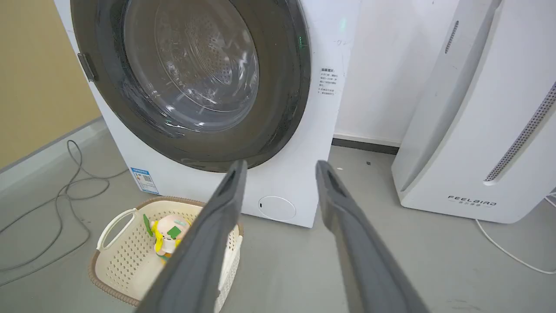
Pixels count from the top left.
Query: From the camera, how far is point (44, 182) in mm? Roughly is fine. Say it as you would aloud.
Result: Eight hundred thirty-one millimetres.
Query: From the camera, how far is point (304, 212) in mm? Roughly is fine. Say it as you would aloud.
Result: Six hundred twelve millimetres.
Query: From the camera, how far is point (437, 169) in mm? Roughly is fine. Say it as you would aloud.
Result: Six hundred ten millimetres.
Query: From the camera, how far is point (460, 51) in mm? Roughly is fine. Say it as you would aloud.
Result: Four hundred ninety-six millimetres.
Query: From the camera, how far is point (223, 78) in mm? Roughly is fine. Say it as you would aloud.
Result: Four hundred seventy-four millimetres.
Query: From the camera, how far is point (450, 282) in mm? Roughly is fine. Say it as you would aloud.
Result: Five hundred fifty-two millimetres.
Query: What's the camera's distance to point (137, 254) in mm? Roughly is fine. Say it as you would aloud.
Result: Five hundred fifty-four millimetres.
